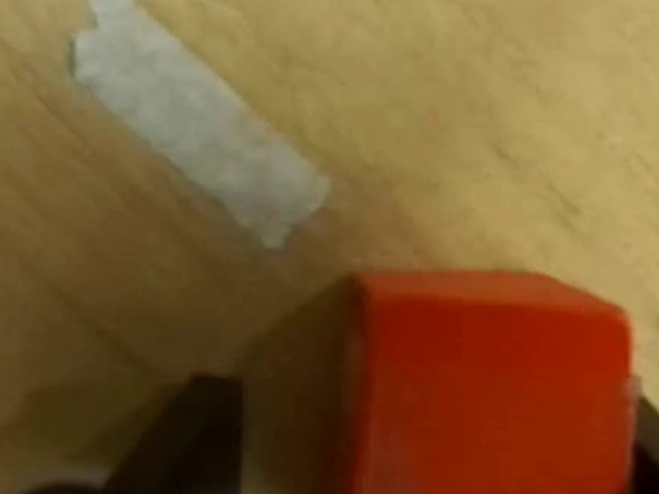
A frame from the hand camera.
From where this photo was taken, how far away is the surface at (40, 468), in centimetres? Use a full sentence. In this image, the depth of the surface at (40, 468) is roughly 15.2 centimetres.
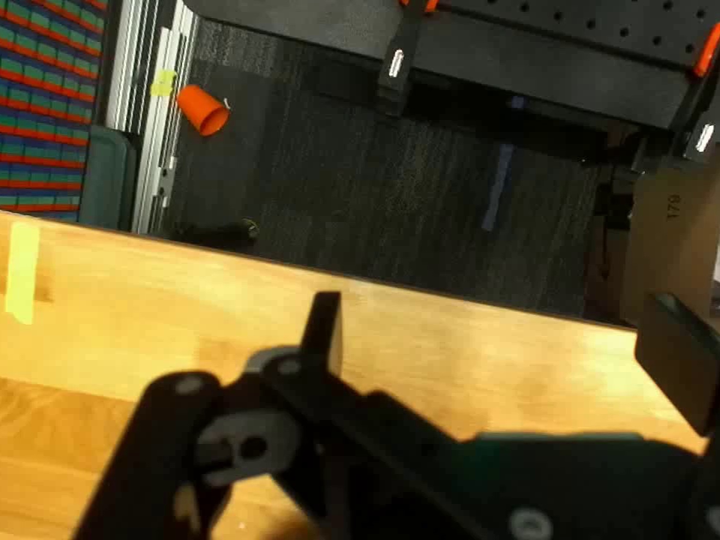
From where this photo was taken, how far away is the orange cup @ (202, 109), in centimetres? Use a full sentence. In this image, the depth of the orange cup @ (202, 109) is roughly 121.9 centimetres.
